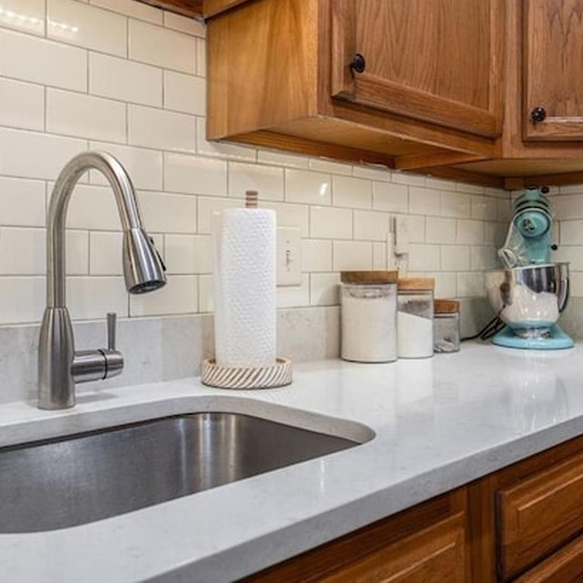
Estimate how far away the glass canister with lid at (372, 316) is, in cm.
142.7
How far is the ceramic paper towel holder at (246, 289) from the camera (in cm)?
115.4
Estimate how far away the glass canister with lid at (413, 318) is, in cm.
151.8
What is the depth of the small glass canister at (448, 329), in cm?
165.3
